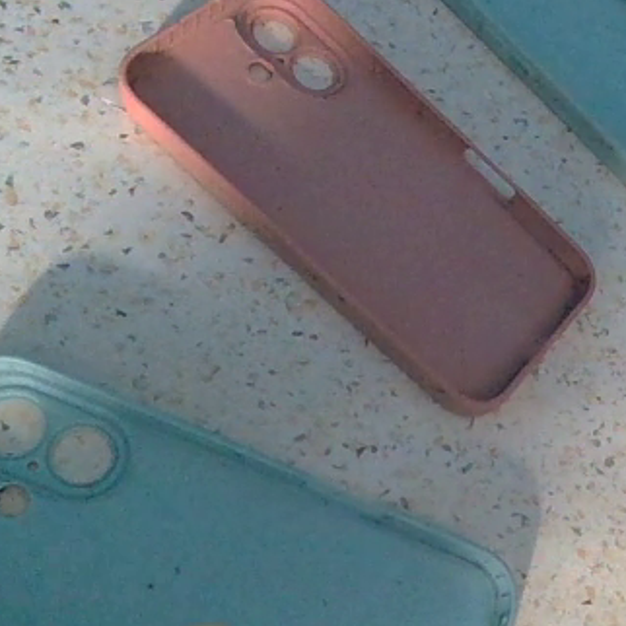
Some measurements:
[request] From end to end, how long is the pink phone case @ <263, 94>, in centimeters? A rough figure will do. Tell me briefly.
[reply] Judging from the image, the pink phone case @ <263, 94> is about 15 cm long.
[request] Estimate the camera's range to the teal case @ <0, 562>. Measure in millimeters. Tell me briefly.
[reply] The teal case @ <0, 562> appears at a camera distance of 172 mm.
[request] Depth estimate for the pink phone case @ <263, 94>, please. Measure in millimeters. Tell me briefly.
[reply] The pink phone case @ <263, 94> is at a depth of 238 mm.
